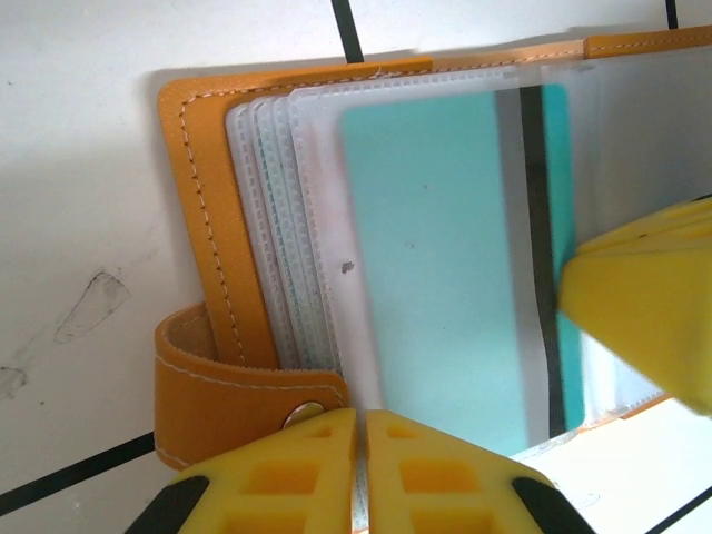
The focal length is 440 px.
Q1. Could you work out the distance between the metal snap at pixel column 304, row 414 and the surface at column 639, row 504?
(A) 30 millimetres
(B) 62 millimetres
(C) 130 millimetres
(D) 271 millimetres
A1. C

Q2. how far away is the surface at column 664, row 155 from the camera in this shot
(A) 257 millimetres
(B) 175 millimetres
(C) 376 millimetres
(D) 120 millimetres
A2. D

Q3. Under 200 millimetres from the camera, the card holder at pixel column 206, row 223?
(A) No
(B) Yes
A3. B

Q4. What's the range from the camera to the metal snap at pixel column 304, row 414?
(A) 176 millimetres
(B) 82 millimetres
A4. B

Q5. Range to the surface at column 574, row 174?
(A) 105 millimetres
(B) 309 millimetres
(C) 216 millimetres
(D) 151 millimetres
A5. A

